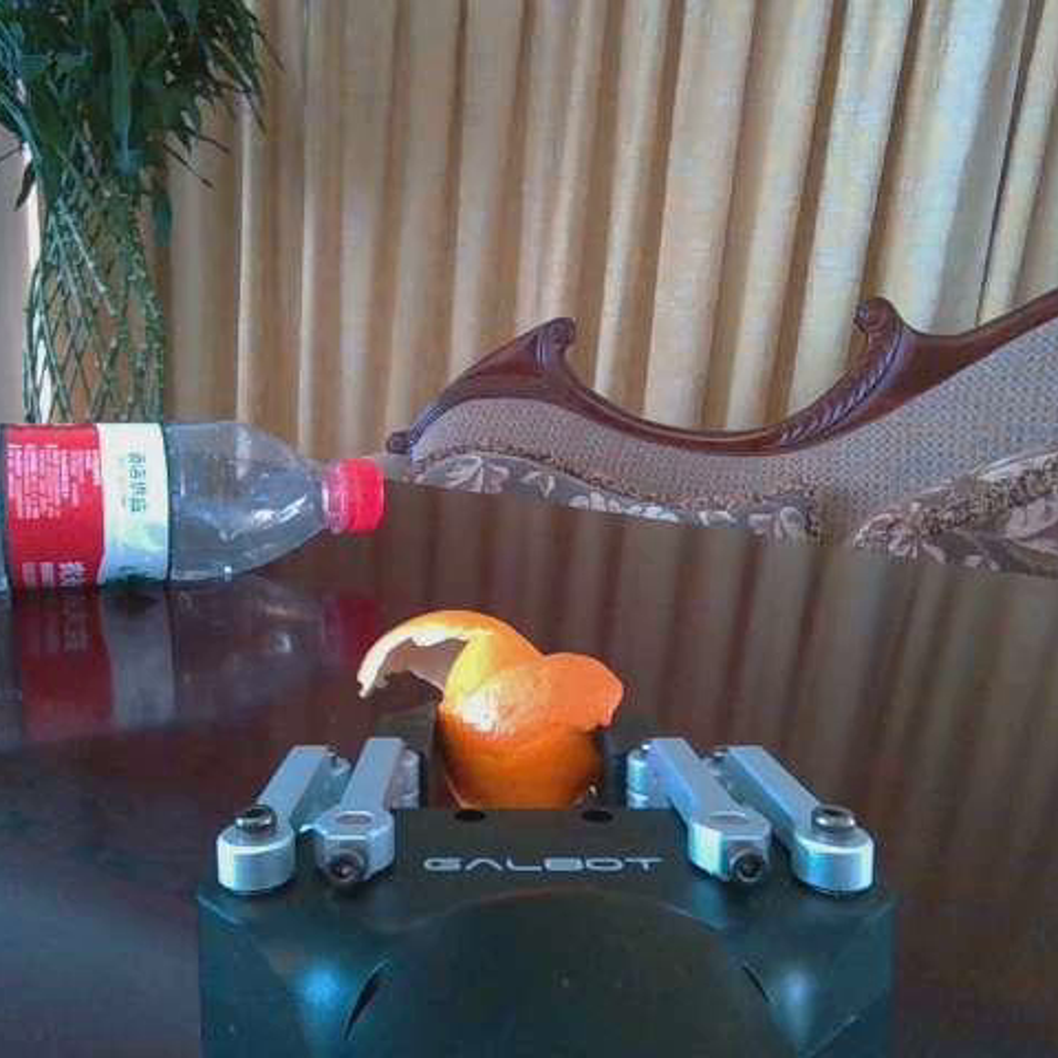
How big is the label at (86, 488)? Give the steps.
True span ≈ 5.9 cm
Edge pixels: (85, 427), (88, 583)
Span in the image = sqrt((88 - 85)^2 + (583 - 427)^2) = 156 px
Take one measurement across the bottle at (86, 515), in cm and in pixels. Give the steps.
True span ≈ 5.9 cm
Edge pixels: (86, 427), (87, 586)
Span in the image = sqrt((87 - 86)^2 + (586 - 427)^2) = 159 px
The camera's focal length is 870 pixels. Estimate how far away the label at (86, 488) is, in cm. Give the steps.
Depth = focal length * true span / span in the image = 870 * 5.9 / 156 = 32.9 cm
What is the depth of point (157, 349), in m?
1.94
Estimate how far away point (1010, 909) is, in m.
0.20
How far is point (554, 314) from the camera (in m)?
2.16
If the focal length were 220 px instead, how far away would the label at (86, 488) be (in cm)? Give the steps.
Depth = focal length * true span / span in the image = 220 * 5.9 / 156 = 8.3 cm
